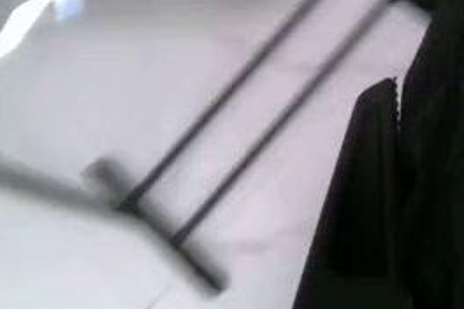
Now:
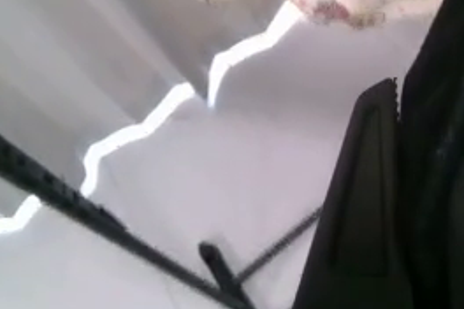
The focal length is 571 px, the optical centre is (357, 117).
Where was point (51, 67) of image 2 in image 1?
out of view
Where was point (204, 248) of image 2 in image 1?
[98, 166]
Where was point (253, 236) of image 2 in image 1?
[148, 146]
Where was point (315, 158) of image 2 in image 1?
[198, 55]
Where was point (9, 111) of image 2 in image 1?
out of view
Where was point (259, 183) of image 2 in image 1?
[142, 89]
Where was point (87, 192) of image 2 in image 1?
out of view
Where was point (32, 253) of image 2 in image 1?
out of view
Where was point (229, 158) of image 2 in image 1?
[105, 68]
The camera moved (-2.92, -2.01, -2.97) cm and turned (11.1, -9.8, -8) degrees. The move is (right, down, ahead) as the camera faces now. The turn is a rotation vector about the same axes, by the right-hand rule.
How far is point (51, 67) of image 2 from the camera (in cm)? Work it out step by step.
Match in image 1: out of view, so can't triangulate
Estimated depth ~ 135.9 cm
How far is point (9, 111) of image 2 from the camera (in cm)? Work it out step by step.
Match in image 1: out of view, so can't triangulate
Estimated depth ~ 135.3 cm
